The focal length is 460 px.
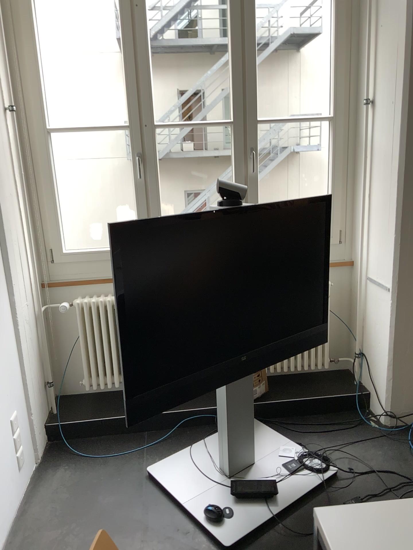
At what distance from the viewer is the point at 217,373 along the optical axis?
213cm

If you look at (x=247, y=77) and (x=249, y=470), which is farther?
(x=247, y=77)

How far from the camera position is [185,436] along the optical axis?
269cm

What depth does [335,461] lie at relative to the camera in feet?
7.95

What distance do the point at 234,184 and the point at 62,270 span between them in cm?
134

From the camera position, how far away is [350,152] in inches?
113

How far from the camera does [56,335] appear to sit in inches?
116

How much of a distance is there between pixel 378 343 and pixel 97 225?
1.85 meters

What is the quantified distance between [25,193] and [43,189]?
18 centimetres

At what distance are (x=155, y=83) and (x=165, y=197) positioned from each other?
0.67 m

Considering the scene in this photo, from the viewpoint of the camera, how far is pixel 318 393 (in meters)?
2.96

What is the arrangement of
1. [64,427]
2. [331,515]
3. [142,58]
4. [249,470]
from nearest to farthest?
[331,515]
[249,470]
[142,58]
[64,427]

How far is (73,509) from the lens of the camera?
2193 millimetres

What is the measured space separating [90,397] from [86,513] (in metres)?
0.85

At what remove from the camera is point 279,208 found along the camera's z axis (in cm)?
223

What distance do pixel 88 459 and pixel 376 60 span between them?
8.81 feet

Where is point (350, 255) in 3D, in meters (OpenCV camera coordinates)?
(0.95, -0.09, 3.01)

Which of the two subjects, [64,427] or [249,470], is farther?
[64,427]

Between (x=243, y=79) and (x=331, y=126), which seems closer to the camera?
(x=243, y=79)

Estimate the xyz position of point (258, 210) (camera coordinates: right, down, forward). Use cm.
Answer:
(25, -27, 215)

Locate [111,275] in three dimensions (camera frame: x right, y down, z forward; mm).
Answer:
(-356, 23, 1741)

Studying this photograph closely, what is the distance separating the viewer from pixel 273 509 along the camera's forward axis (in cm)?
209

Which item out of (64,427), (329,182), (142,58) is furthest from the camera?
(329,182)
